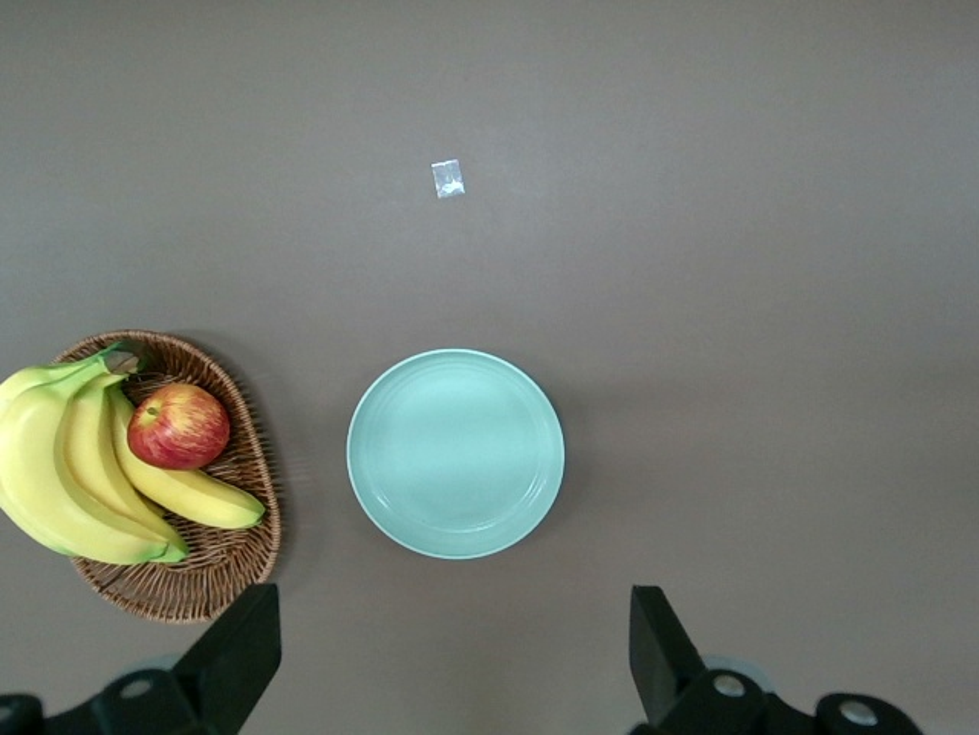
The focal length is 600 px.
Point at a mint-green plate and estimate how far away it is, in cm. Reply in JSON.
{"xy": [455, 454], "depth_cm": 55.9}
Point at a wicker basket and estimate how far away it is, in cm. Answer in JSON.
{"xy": [228, 570], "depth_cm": 57.1}
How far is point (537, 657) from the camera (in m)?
0.60
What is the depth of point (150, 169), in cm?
52.3
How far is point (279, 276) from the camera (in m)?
0.54
